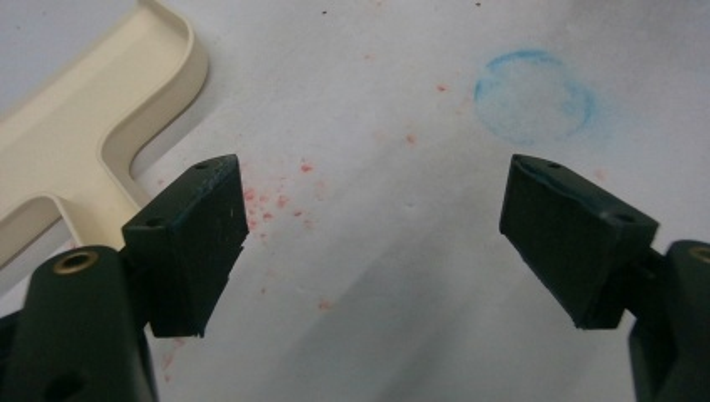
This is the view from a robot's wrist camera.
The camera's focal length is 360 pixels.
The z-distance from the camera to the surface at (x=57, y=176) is 18 centimeters.
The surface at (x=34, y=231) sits 16 centimeters from the camera.
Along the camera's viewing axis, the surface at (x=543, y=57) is 16 centimeters out.
